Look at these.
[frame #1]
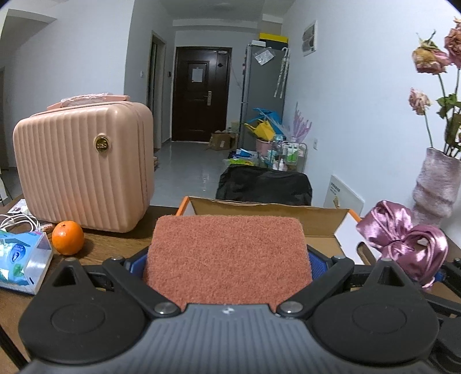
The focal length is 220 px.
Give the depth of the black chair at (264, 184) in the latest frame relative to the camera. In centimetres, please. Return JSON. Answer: {"answer_cm": 113.3}
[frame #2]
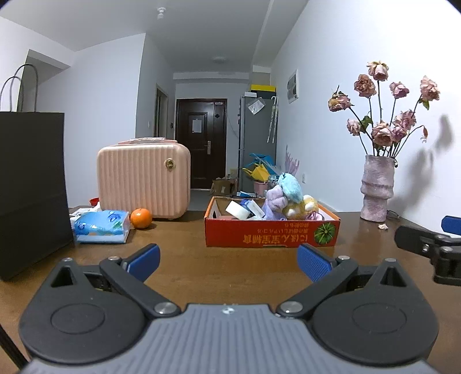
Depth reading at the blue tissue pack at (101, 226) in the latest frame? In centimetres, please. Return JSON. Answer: {"answer_cm": 44.6}
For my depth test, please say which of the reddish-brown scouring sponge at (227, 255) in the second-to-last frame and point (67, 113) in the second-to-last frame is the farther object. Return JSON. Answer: {"answer": "point (67, 113) in the second-to-last frame"}
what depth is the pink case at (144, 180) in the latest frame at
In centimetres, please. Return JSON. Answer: {"answer_cm": 61.3}
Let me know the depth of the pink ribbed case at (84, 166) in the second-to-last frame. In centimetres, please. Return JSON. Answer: {"answer_cm": 29.5}
